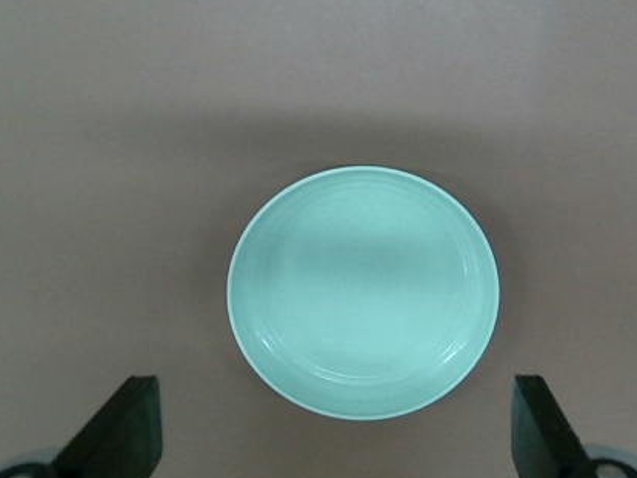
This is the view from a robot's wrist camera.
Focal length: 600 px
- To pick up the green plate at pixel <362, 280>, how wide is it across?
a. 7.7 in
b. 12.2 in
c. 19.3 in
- a
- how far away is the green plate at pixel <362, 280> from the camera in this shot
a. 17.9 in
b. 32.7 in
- a
